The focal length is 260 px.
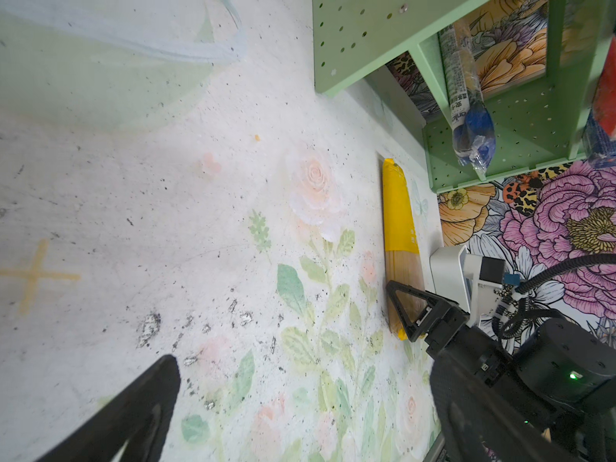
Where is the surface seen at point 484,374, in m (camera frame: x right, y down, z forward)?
(0.205, 0.155, 0.308)

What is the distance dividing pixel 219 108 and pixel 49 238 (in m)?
0.14

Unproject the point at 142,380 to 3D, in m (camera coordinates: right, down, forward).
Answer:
(-0.050, 0.042, 0.078)

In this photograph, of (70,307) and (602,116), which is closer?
(70,307)

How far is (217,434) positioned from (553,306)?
77.9 cm

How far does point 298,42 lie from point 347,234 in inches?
9.24

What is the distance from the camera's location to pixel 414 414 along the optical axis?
413 mm

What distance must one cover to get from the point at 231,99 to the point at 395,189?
0.982 ft

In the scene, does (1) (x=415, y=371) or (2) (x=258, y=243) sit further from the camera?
(1) (x=415, y=371)

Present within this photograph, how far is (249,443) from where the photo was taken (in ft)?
0.64

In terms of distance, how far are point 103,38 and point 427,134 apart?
2.479 ft

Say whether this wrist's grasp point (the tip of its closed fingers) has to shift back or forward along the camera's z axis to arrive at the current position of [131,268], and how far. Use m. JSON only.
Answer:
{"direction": "forward", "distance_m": 0.056}

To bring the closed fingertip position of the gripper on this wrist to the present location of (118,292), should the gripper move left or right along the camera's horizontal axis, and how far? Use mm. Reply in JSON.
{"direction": "left", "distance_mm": 105}

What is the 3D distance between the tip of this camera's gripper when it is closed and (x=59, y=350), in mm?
122

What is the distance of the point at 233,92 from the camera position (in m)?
0.23

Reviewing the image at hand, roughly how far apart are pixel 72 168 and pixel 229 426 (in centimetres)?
18.1

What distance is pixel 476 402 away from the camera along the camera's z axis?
0.08m

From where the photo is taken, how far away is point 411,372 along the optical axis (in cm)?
43.0

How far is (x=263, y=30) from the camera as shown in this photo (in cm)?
27.1

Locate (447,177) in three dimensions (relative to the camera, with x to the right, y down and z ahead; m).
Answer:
(0.367, -0.133, 0.680)

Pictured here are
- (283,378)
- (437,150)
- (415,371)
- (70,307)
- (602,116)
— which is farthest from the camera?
(437,150)

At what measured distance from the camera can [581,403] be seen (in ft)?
0.83

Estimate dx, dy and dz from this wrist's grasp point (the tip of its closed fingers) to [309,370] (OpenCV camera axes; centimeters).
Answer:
(0.2, 7.6, 15.6)

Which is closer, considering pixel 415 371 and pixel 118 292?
pixel 118 292

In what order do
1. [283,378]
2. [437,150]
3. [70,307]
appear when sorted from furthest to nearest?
[437,150] → [283,378] → [70,307]

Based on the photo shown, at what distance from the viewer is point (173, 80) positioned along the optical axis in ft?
0.61

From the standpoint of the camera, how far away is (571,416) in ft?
0.89
